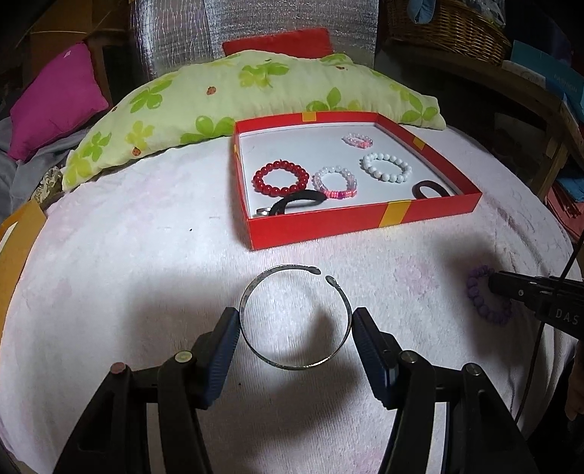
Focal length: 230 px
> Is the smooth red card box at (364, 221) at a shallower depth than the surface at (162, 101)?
Yep.
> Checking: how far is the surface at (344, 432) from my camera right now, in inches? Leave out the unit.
3.8
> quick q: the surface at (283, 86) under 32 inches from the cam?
Yep.
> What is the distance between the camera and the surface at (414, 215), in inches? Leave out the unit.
7.9
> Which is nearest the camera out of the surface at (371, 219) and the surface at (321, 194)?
surface at (371, 219)
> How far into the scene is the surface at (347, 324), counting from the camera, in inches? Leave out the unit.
5.7
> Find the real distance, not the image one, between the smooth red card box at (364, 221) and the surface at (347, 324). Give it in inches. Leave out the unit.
3.5
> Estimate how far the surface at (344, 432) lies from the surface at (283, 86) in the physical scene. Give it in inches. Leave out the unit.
18.6
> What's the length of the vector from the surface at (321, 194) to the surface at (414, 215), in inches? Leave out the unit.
3.7
